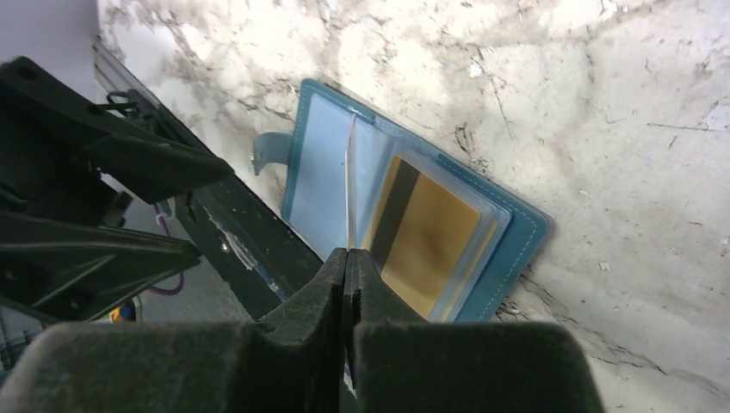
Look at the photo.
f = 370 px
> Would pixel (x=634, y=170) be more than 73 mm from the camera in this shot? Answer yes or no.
yes
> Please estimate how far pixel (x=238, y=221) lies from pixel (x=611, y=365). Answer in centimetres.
roughly 30.0 cm
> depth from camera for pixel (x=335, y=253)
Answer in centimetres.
roughly 13.4 cm
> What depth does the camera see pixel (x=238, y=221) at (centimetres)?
roughly 34.7 cm
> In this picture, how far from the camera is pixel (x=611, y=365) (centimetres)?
roughly 14.3 cm
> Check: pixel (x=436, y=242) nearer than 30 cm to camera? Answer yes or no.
yes
